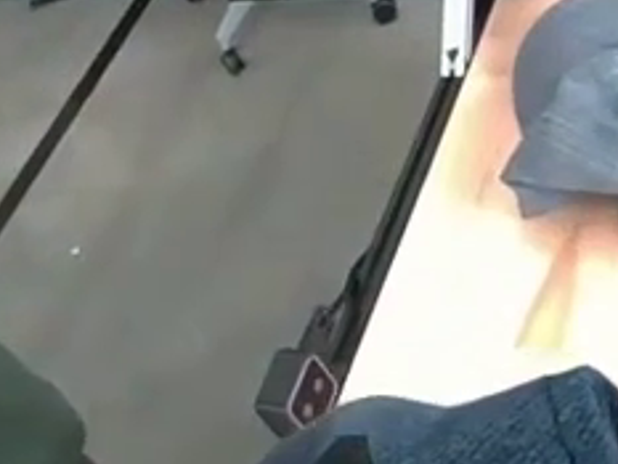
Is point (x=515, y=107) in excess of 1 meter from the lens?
nope
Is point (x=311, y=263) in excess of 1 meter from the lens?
yep
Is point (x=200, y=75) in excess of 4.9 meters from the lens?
nope
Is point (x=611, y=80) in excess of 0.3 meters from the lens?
yep
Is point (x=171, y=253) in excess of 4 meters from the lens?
nope
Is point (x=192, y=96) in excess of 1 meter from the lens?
yep
